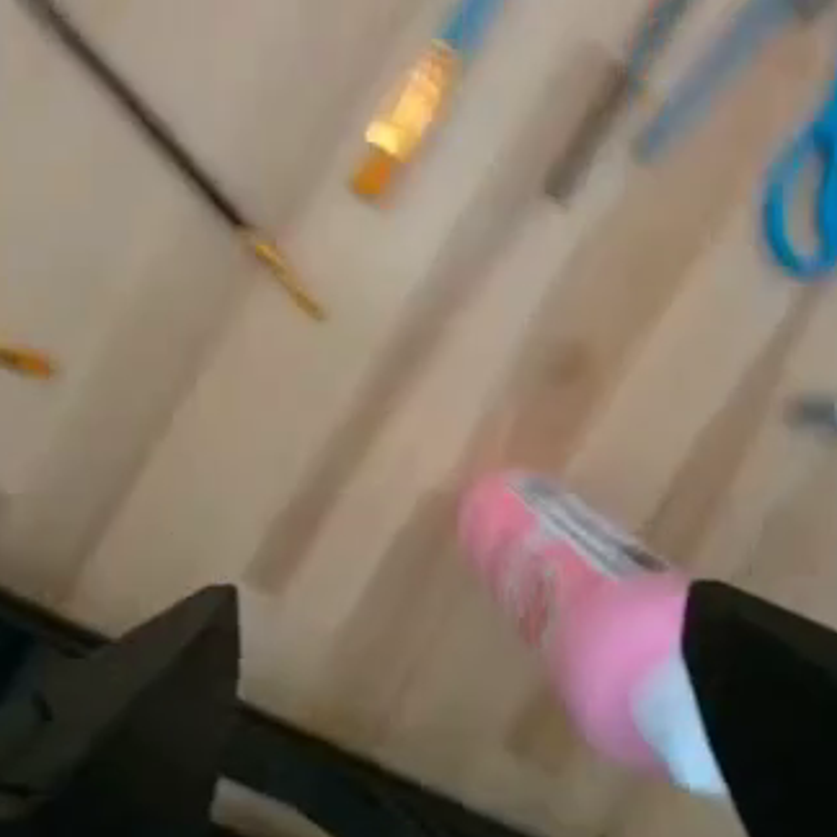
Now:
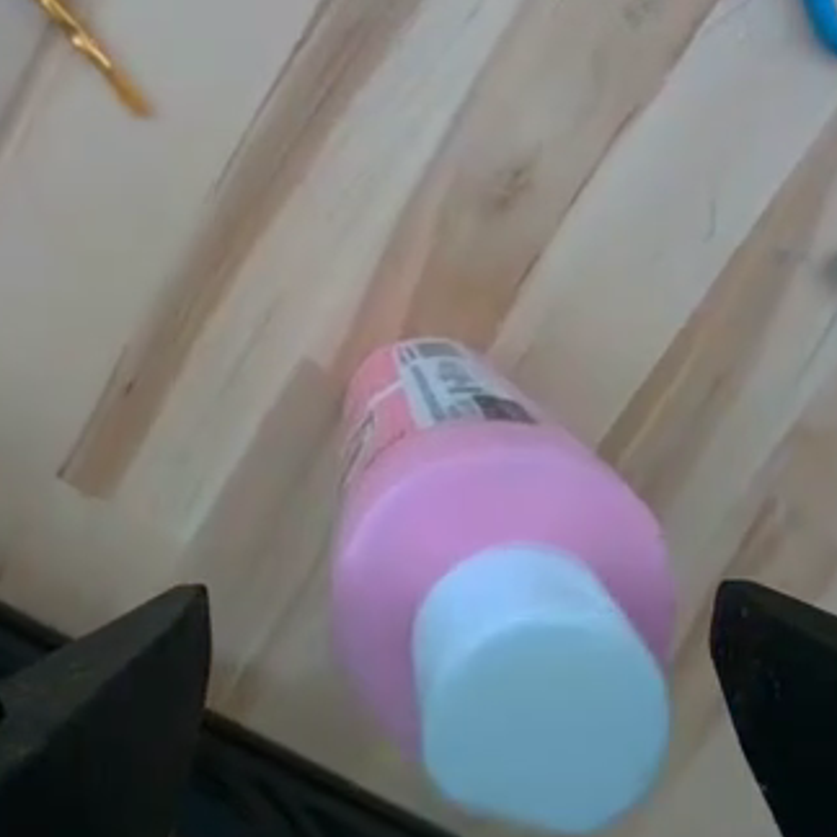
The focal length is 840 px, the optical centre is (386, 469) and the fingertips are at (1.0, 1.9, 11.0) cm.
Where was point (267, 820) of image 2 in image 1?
[401, 822]
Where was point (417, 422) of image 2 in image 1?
[603, 575]
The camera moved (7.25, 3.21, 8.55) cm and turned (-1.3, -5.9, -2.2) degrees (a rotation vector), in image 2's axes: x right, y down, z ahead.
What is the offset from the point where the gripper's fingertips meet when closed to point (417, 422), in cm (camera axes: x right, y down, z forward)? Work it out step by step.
In image 1: (603, 575)
Lens distortion: small
Without the rotation = (603, 575) rotated by (1.3, 5.9, 2.2) degrees = (693, 569)
Parallax in x = 693 - 417 = 276 px
Pixels from centre = 693 - 386 = 307 px
Depth = (focal length * move right - pixels from centre * move ahead) / parallax = (840 * 7.25 - 307 * 8.55) / 276 = (6090 - 2624.85) / 276 = 3465.15 / 276 = 12.6 cm
Right of the camera = (x - centre x) * depth / focal length = (417 - 386) * 12.6 / 840 = 0.5 cm
Down from the camera = (y - centre y) * depth / focal length = (422 - 469) * 12.6 / 840 = -0.7 cm
Offset = (right, down, depth) - fingertips = (0.5, -0.7, 12.6) - (1.0, 1.9, 11.0) = (-0.5, -2.6, 1.6) cm
Between the fingers? no
